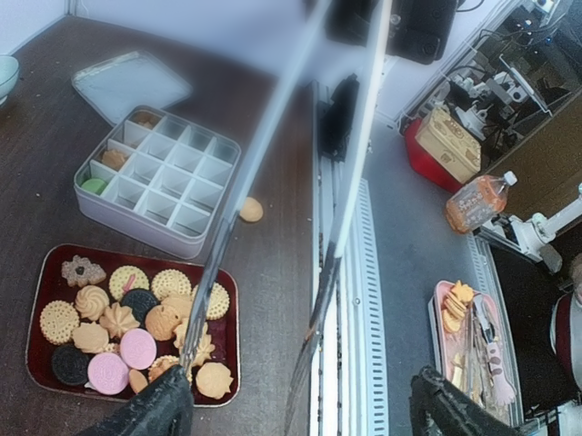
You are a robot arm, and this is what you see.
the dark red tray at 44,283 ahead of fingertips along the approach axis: 14.3cm
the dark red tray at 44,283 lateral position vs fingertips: 28.9cm left
